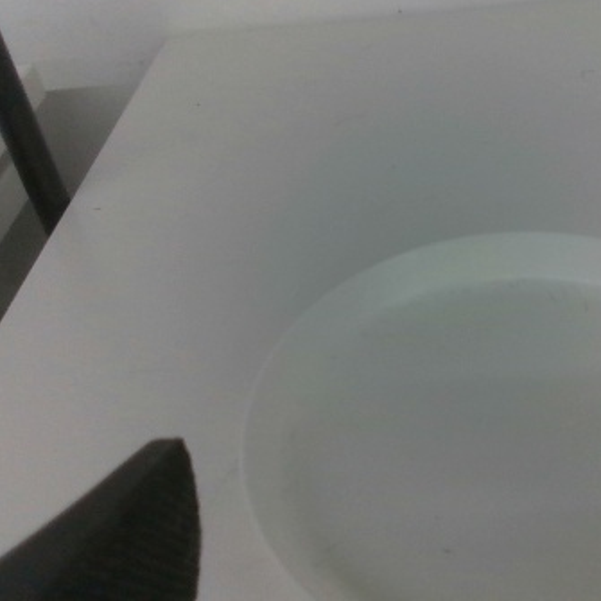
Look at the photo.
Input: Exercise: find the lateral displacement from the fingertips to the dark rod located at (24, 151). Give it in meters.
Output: Left by 0.202m.
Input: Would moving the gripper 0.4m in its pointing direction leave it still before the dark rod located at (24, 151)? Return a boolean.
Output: False
